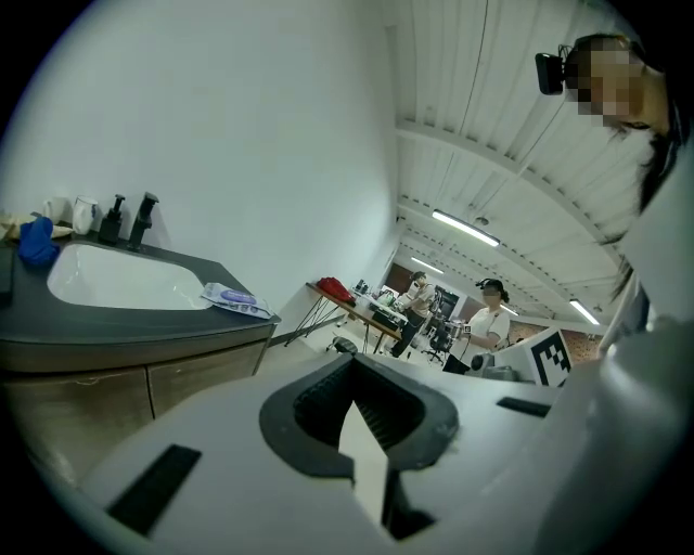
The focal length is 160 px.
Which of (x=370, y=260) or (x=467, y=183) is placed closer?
(x=467, y=183)

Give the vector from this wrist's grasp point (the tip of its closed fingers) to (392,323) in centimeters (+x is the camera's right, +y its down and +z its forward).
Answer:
(40.1, 40.0, 137.4)

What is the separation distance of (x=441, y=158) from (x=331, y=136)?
5.755 feet

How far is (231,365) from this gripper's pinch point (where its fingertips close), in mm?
506

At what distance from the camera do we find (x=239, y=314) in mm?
414

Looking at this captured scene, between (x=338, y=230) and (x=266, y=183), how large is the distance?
98.2 centimetres

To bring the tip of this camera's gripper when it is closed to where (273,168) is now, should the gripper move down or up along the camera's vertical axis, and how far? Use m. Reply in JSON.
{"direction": "up", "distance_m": 0.593}

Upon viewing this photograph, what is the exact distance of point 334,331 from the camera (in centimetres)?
272.1

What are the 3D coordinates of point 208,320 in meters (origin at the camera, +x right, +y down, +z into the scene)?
(-0.336, 0.107, 0.316)

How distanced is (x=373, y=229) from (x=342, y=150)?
1.636 m

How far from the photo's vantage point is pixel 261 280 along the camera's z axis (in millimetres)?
1010

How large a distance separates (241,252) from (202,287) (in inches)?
15.82

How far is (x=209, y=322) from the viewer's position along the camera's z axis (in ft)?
1.024

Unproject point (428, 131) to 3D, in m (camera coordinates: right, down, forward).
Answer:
(0.873, -1.574, 1.328)

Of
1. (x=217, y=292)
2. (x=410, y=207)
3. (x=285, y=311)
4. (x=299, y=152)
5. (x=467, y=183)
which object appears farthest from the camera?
(x=410, y=207)

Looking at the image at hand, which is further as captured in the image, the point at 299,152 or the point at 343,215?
the point at 343,215

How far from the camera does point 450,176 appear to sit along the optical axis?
1.957m

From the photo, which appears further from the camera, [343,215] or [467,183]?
[467,183]

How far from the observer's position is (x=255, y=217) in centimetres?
75.4

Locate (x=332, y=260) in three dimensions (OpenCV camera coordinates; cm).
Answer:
(-18.6, -17.3, 184.6)

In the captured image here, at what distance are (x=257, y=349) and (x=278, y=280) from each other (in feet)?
2.441

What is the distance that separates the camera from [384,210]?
2.711 m

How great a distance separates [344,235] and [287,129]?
4.087 feet

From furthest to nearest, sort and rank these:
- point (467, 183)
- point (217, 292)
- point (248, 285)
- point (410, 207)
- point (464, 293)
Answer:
1. point (464, 293)
2. point (410, 207)
3. point (467, 183)
4. point (248, 285)
5. point (217, 292)

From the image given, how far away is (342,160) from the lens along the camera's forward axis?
1.123 meters

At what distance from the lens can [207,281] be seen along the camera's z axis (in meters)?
0.467

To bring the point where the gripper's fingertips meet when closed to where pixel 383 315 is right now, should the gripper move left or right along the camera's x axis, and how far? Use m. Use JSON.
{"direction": "right", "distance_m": 0.326}
